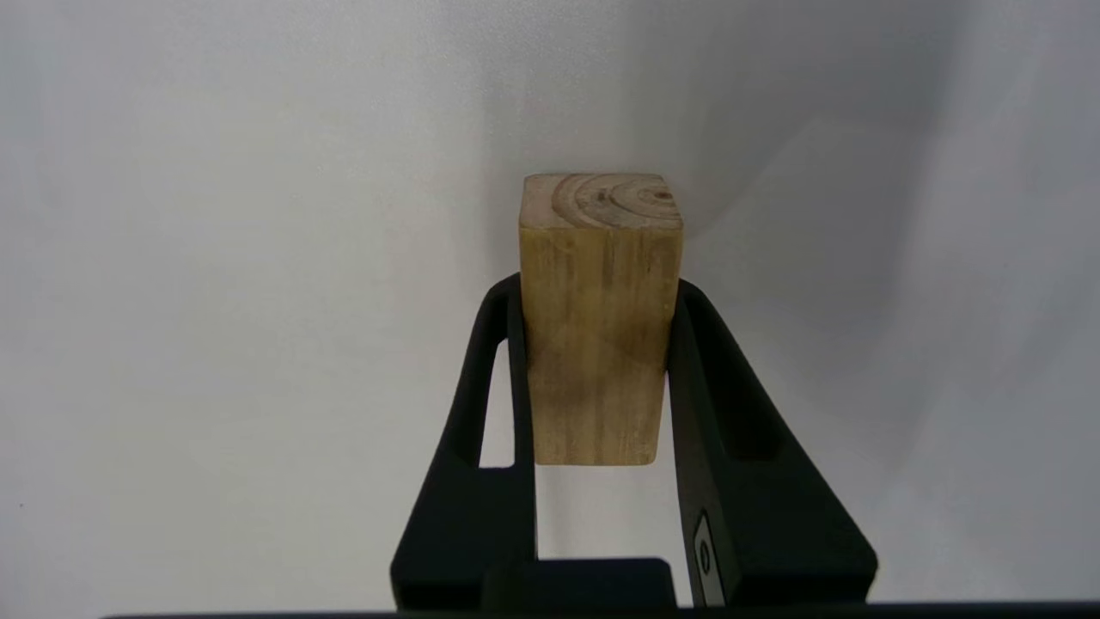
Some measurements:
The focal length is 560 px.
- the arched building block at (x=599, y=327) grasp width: 3 cm
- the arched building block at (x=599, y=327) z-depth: 10 cm
